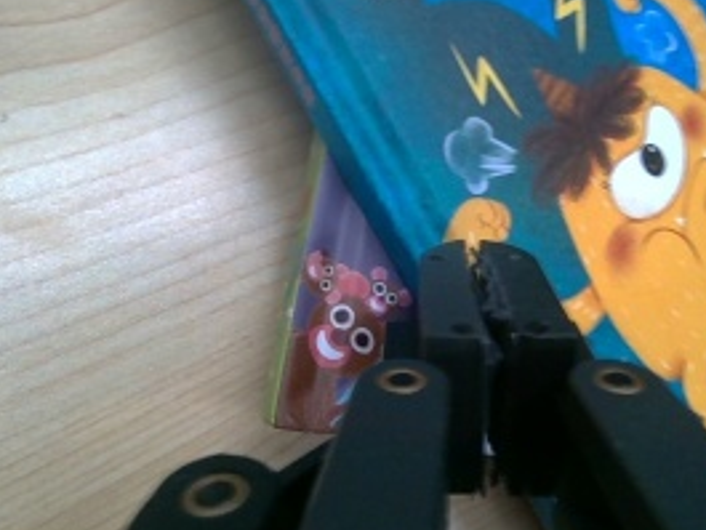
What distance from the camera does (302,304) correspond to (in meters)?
0.110

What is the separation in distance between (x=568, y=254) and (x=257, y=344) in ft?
0.253

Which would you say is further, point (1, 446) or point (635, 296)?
point (635, 296)

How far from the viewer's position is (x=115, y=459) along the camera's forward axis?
11.2 cm

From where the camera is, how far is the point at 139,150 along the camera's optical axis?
0.414 ft

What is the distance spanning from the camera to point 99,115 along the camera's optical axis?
0.410 feet

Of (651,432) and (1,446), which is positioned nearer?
(651,432)

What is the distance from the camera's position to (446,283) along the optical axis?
9.0 centimetres

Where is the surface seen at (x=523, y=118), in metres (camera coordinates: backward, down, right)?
(-0.144, -0.037, 0.043)

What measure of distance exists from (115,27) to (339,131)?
0.181 feet

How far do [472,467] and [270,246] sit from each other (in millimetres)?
71

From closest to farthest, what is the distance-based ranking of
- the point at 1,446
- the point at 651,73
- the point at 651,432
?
the point at 651,432, the point at 1,446, the point at 651,73

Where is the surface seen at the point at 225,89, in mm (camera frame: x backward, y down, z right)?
(-135, -40, -28)

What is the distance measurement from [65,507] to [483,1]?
145 mm

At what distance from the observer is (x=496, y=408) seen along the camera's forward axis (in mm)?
80

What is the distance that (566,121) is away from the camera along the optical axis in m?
0.150

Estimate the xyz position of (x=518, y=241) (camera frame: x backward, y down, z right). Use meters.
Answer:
(-0.132, -0.006, 0.039)

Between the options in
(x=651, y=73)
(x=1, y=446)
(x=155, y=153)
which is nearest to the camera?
(x=1, y=446)

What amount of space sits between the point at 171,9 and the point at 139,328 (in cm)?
7.2

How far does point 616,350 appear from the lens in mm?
137

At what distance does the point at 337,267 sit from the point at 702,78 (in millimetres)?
140

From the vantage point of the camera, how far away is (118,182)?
0.404ft

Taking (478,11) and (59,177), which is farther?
(478,11)
